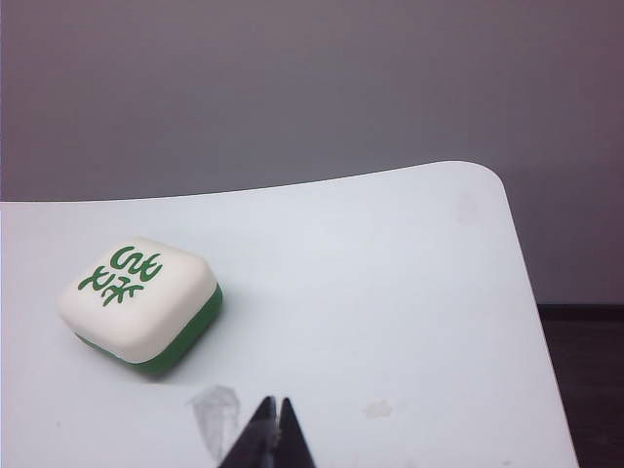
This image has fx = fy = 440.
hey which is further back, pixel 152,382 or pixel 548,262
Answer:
pixel 548,262
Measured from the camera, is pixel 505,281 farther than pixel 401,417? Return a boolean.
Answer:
true
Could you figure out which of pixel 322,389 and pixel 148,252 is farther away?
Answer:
pixel 148,252
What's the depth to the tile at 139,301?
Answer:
30.5 centimeters
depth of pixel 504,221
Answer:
38.0 centimeters
